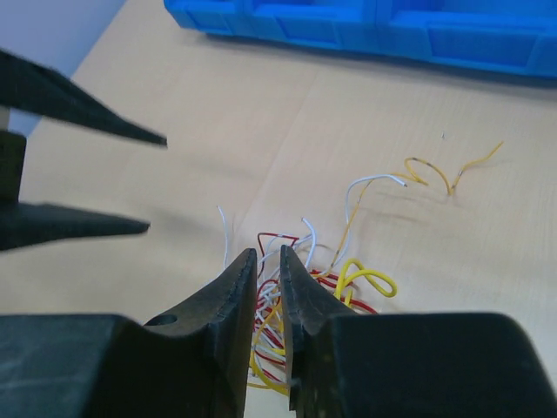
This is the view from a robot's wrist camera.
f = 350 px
Query: If you want to line up with the blue bin near x=493, y=35, is it a left or a right move?
Result: right
Query: Distance from the jaw tips to the blue bin near x=493, y=35 along the approach axis? I need it in metres. Roughly is fine. Leave out the unit.
Result: 0.15
